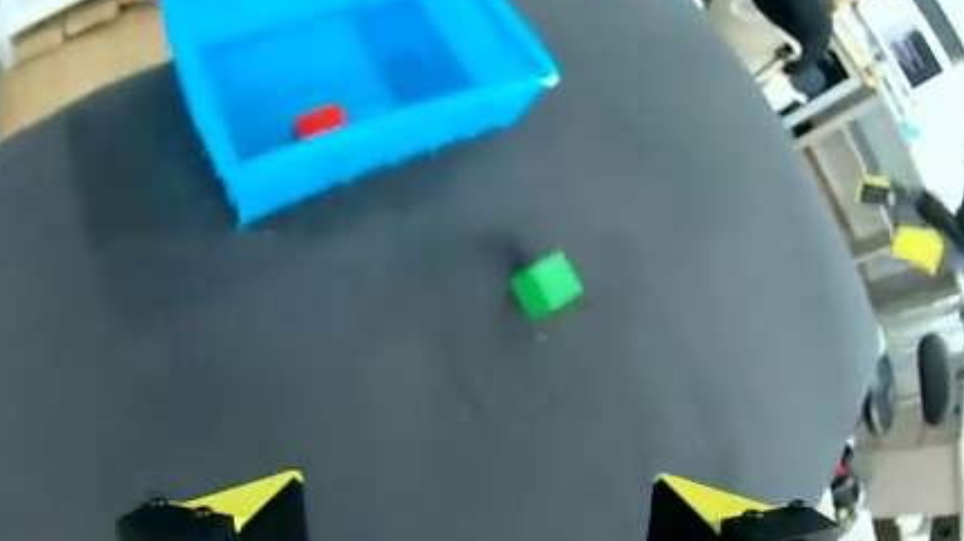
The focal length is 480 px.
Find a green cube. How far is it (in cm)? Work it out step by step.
Location: (546, 285)
Endpoints: (517, 299), (575, 270)
Size in the image = sqrt((575 - 517)**2 + (299 - 270)**2) = 65 px
Physical size ~ 4.4 cm
Depth = focal length * physical size / size in the image = 480 * 4.4 / 65 = 32.5 cm
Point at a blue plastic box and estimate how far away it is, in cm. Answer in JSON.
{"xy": [393, 145], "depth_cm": 27.6}
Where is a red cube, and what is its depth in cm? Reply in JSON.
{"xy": [318, 122], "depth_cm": 26.1}
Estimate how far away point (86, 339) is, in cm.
20.0
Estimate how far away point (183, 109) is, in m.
0.255
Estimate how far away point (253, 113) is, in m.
0.273
